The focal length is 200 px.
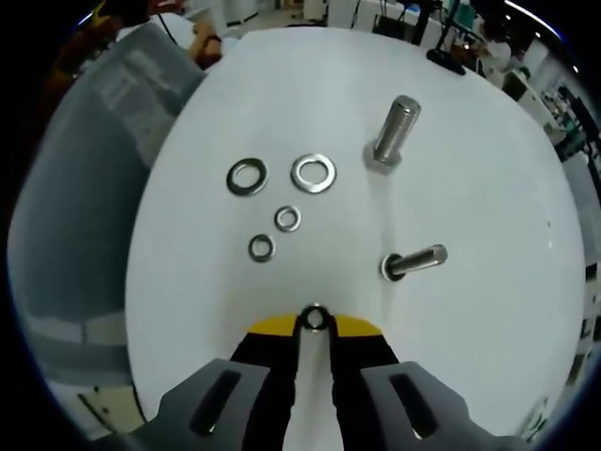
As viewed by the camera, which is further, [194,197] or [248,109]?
[248,109]

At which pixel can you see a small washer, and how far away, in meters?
(315, 318), 0.121 meters

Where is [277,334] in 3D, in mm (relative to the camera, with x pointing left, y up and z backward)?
(14, -48, -82)

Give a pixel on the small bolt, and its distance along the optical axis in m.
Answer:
(413, 262), 0.095 m

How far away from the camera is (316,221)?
0.141 m

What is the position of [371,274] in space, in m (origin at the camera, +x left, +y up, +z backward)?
(-0.044, -0.031, -0.129)

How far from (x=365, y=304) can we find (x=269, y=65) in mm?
319

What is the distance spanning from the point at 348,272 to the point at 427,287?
0.210 ft

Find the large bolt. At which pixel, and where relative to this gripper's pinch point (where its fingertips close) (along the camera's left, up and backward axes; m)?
[394,132], offset (-0.056, 0.128, 0.010)

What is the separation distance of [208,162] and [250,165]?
4.5 centimetres

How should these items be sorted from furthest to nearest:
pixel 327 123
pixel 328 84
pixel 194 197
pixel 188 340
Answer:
pixel 328 84
pixel 327 123
pixel 194 197
pixel 188 340

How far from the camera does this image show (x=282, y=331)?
8.5 cm

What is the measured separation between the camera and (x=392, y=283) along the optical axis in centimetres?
12.7

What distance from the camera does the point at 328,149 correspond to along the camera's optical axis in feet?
0.526

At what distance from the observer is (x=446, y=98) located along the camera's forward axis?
0.199m

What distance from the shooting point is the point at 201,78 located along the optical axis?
21.7 cm

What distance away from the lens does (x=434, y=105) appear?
7.44 inches

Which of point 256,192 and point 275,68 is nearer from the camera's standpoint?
point 256,192

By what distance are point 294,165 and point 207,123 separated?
12.1 cm

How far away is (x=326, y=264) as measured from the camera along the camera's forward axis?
0.132 m
